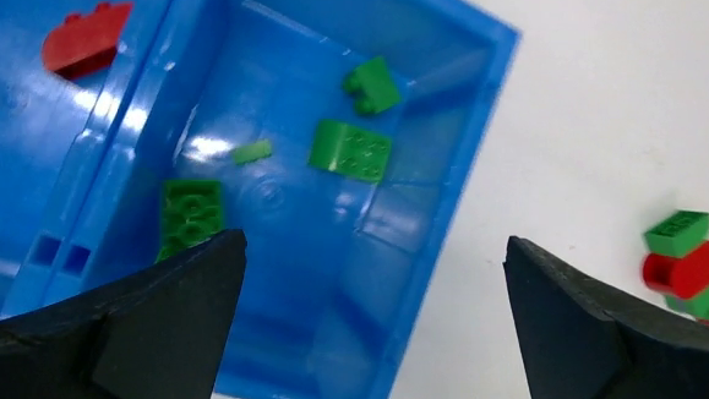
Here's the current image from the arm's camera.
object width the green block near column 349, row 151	1.2 inches
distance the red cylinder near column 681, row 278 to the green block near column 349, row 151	11.7 inches
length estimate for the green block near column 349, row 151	1.9 inches
